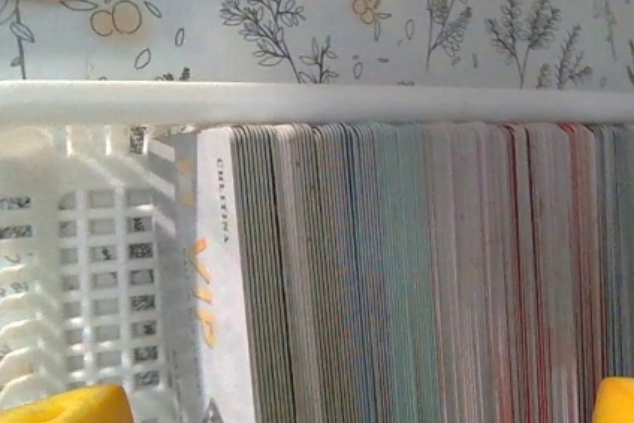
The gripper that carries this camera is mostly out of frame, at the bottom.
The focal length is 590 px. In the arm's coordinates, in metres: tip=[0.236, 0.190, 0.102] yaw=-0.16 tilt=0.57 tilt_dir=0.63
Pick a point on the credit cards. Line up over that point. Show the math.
Credit cards: pixel (503, 295)
Where the gripper would land: (297, 351)
Error right in the picture ~ 0.053 m
Error up in the picture ~ 0.005 m
Picture right, in the arm's axes = (cos(yaw), sin(yaw)) = (cos(-0.16), sin(-0.16)) = (0.987, -0.159)
Picture up, in the arm's axes = (-sin(yaw), cos(yaw)) = (0.159, 0.987)
Move = error right * picture right + error up * picture up = 0.053 * (0.987, -0.159) + 0.005 * (0.159, 0.987) = (0.053, -0.003) m
Target = tip + move = (0.236, 0.190) + (0.053, -0.003) = (0.289, 0.187) m
Length of the move = sqrt(0.053**2 + (-0.003)**2) = 0.053 m
Lined up before the move (within 0.02 m)? 0.053 >= 0.02, so no
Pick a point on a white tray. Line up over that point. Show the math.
White tray: pixel (41, 205)
Where the gripper would land: (297, 351)
Error right in the picture ~ -0.051 m
Error up in the picture ~ 0.029 m
Picture right, in the arm's axes = (cos(yaw), sin(yaw)) = (cos(-0.16), sin(-0.16)) = (0.987, -0.159)
Picture up, in the arm's axes = (-sin(yaw), cos(yaw)) = (0.159, 0.987)
Move = error right * picture right + error up * picture up = -0.051 * (0.987, -0.159) + 0.029 * (0.159, 0.987) = (-0.046, 0.037) m
Target = tip + move = (0.236, 0.190) + (-0.046, 0.037) = (0.190, 0.227) m
Length of the move = sqrt((-0.046)**2 + 0.037**2) = 0.059 m
Lined up before the move (within 0.02 m)? 0.059 >= 0.02, so no
